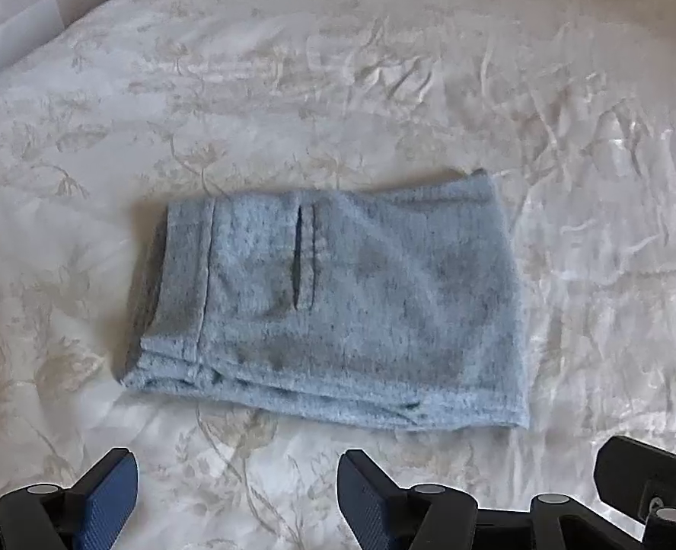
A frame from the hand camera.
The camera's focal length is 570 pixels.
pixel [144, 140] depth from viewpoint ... 52.4 centimeters.
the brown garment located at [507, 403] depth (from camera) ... Not in the image.
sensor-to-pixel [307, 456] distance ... 32.8 centimeters.
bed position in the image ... [548, 145]
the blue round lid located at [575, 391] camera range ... Not visible.
